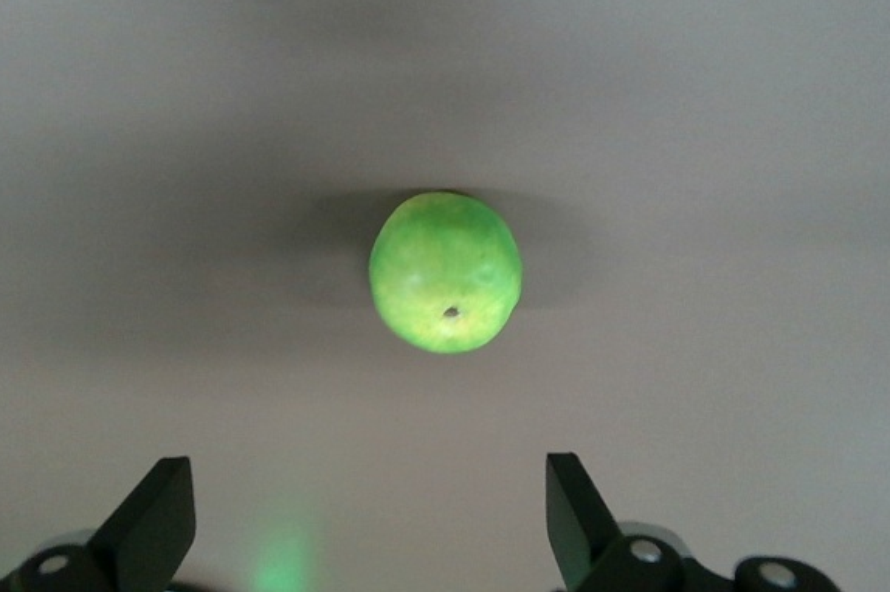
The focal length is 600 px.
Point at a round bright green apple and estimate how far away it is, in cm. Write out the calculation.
Pixel: (445, 268)
Opposite edges: (411, 341), (480, 202)
Span in the image = sqrt((480 - 411)^2 + (341 - 202)^2) = 155 px
Real span ≈ 8.0 cm
Distance = focal length * real span / span in the image = 600 * 8.0 / 155 = 31.0 cm
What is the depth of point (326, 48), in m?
0.301
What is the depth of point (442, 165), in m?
0.328
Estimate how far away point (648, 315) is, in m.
0.366
